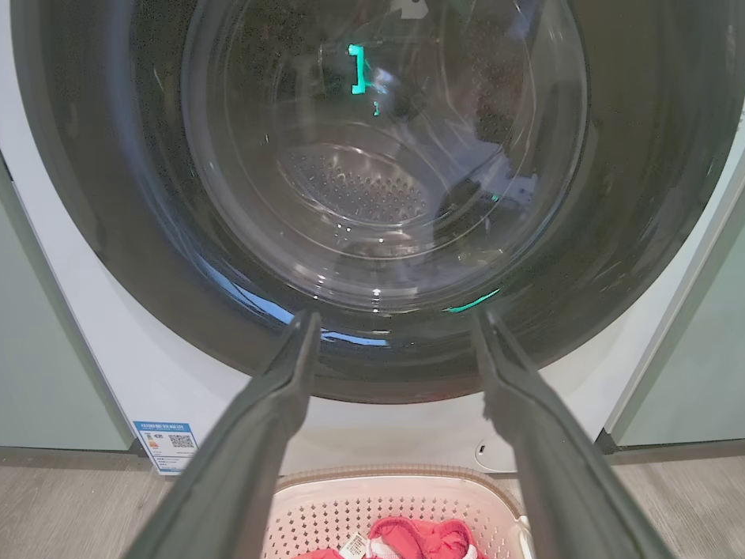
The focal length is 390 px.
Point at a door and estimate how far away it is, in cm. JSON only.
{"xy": [394, 317], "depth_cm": 37.5}
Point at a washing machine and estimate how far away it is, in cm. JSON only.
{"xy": [163, 380], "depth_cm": 42.6}
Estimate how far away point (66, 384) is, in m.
0.427
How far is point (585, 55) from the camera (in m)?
0.260
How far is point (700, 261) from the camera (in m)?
0.387
